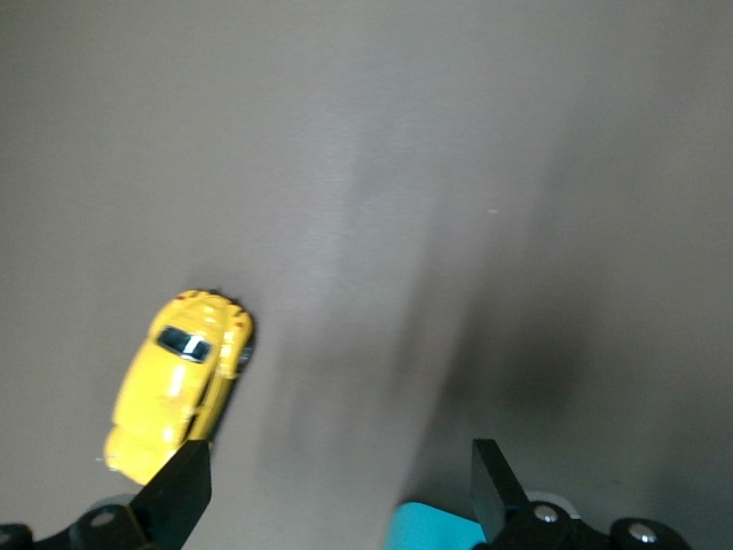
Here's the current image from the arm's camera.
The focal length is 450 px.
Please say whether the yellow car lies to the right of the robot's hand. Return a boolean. false
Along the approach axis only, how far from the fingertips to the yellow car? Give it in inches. 1.9 inches
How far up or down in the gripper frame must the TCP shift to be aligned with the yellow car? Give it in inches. up by 0.8 inches
